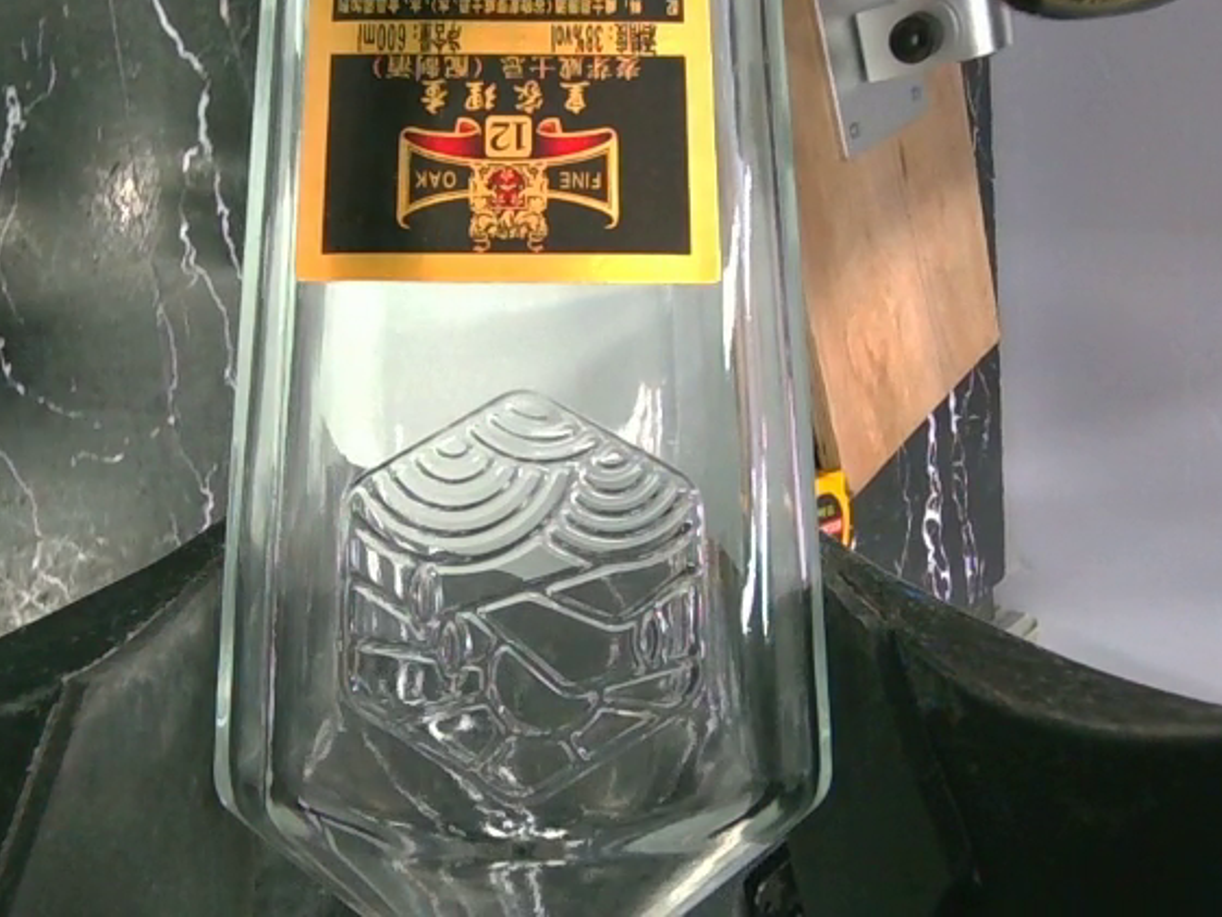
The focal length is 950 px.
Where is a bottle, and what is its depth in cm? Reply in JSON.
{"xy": [521, 671], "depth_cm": 9.7}
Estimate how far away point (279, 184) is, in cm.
10.4
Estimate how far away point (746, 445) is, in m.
0.103
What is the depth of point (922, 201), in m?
0.547
